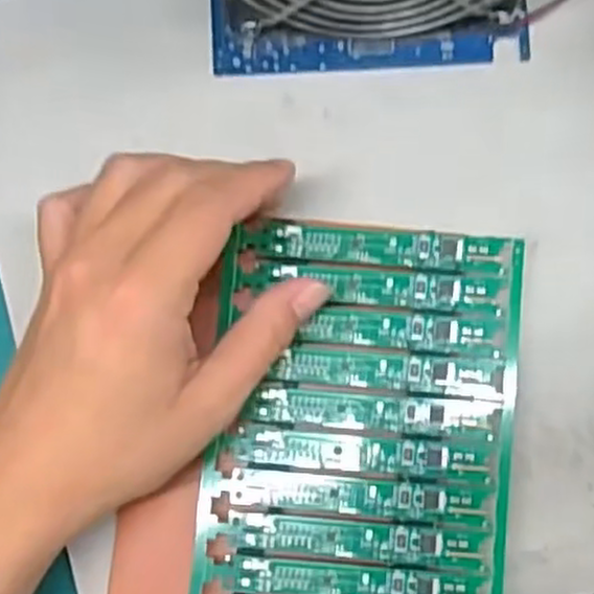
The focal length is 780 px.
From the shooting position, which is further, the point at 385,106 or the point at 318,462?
the point at 385,106

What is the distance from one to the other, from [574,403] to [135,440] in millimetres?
177

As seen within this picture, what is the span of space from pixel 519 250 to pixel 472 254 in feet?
0.062

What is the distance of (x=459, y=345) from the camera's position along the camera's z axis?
0.310 metres

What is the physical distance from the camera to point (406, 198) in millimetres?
336

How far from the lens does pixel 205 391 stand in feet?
0.917

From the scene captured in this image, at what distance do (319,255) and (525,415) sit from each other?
0.357ft

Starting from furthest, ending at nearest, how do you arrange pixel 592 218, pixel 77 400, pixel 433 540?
pixel 592 218
pixel 433 540
pixel 77 400

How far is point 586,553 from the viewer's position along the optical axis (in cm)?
30.2

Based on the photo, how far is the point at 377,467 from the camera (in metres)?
0.306

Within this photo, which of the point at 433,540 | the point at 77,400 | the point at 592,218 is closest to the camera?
the point at 77,400

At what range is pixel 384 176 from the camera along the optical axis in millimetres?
338

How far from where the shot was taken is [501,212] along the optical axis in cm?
33.4

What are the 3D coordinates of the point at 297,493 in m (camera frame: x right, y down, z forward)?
(0.001, 0.079, 0.307)

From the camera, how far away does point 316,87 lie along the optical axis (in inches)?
13.69

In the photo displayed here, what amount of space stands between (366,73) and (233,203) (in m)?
0.105

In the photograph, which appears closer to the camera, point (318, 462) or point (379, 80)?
point (318, 462)

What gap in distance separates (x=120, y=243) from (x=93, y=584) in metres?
0.141

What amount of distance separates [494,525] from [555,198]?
5.54 inches

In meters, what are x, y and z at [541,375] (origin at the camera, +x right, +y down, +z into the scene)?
(0.103, 0.034, 0.322)

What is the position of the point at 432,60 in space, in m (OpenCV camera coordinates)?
(0.060, -0.101, 0.347)

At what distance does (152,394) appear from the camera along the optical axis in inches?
10.53
